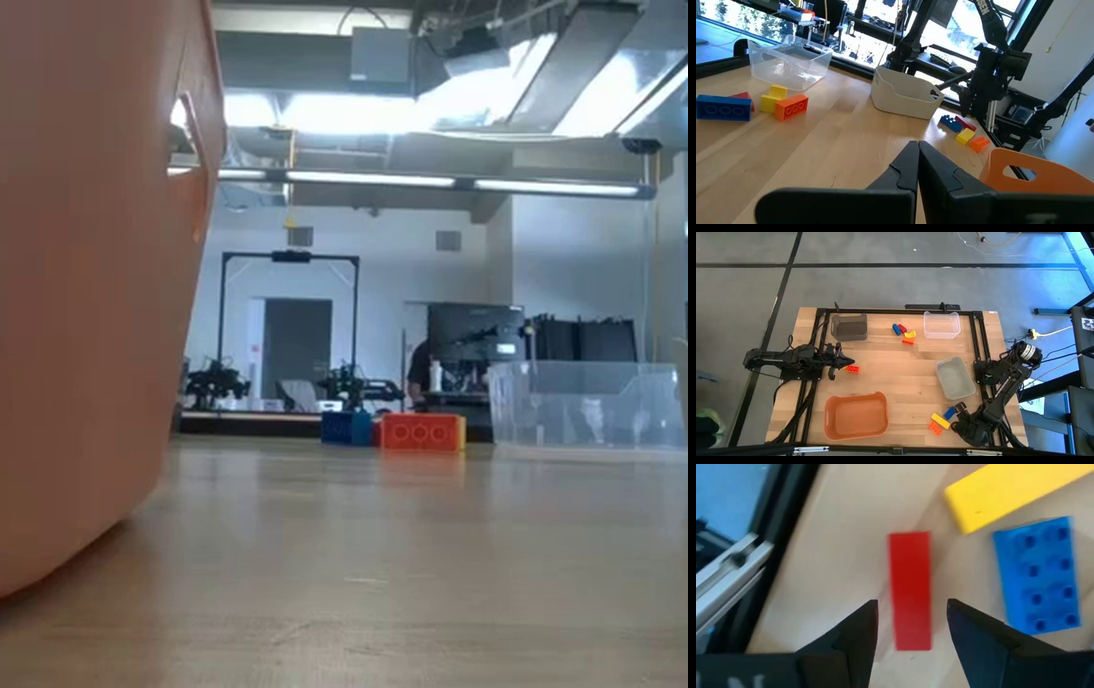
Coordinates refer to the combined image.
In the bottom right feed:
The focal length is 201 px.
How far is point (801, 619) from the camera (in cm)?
14.0
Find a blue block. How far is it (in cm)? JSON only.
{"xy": [1038, 575], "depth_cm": 10.7}
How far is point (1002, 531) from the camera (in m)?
0.113
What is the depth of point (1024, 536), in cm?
10.5
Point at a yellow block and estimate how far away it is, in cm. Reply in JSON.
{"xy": [1013, 492], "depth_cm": 10.0}
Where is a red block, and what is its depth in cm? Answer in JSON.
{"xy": [910, 588], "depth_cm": 11.7}
